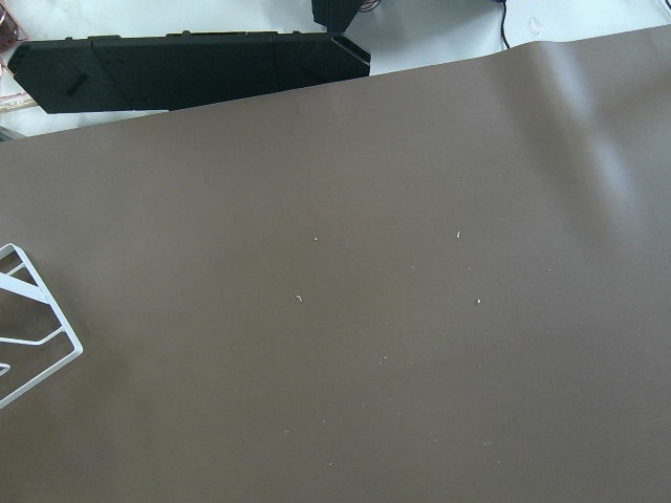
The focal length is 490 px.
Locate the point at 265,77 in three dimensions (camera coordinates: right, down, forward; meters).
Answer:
(-0.080, -0.202, 0.556)

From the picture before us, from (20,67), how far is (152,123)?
152 millimetres

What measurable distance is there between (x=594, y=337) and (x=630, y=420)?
81mm

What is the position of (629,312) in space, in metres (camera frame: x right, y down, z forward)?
(0.294, 0.059, 0.487)

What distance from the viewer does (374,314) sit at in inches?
18.81

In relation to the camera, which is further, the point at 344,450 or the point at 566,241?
the point at 566,241

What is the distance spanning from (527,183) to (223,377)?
37.1 cm

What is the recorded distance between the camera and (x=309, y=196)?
51.1cm

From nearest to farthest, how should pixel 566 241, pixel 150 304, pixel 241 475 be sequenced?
pixel 241 475, pixel 150 304, pixel 566 241

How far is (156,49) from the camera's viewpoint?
505 millimetres

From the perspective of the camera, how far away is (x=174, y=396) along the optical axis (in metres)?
0.45

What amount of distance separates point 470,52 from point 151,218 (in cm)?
49.0

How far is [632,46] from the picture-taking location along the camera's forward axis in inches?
22.72

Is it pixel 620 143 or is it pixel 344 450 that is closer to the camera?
pixel 344 450

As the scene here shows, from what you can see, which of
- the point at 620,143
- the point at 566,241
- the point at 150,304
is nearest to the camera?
the point at 150,304

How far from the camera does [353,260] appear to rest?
0.49 m

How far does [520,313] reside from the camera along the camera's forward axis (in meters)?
0.48

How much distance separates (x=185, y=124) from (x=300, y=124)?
0.12 m

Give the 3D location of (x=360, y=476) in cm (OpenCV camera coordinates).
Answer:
(2.2, 19.9, 43.7)

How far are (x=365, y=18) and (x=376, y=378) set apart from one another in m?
0.52

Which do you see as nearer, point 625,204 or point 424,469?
point 424,469

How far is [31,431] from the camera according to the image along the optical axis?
1.437ft

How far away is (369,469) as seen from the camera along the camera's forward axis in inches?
17.26
